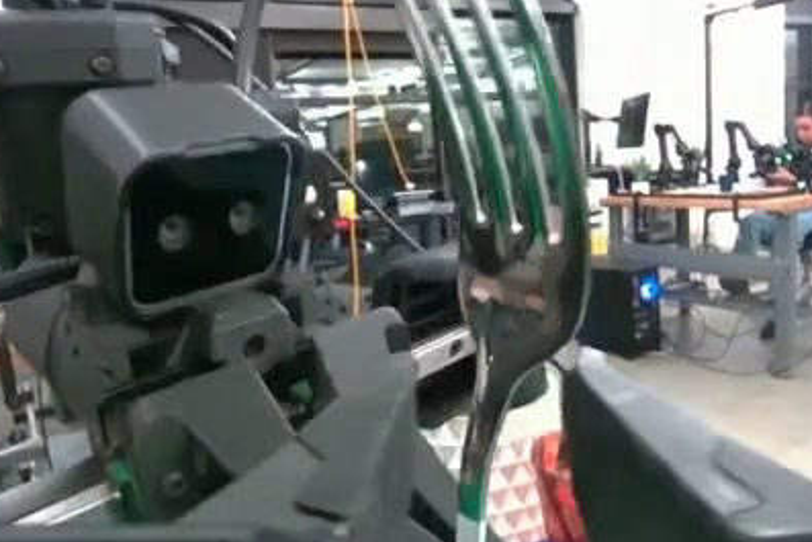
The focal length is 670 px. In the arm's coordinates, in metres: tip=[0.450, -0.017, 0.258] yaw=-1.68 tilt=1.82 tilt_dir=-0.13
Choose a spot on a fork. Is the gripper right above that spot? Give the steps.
Fork: at (495, 219)
Where the gripper would land: (506, 387)
Gap right in the image ≈ 0.000 m
Gap up in the image ≈ -0.006 m, after correcting for the viewing angle (in raw pixels, the point is above the landing spot)
Image right, in the arm's axes = (cos(yaw), sin(yaw)) = (cos(-1.68), sin(-1.68)) = (-0.109, -0.994)
Image up, in the arm's axes = (-sin(yaw), cos(yaw)) = (0.994, -0.109)
Move = gap right * image right + gap up * image up = 0.000 * (-0.109, -0.994) + (-0.006) * (0.994, -0.109) = (-0.006, 0.001) m
Goal = tip + move = (0.450, -0.017) + (-0.006, 0.001) = (0.444, -0.016) m
Length of the move = sqrt((-0.006)^2 + 0.001^2) = 0.006 m
Lined up (within 0.02 m)? 0.006 < 0.02, so yes
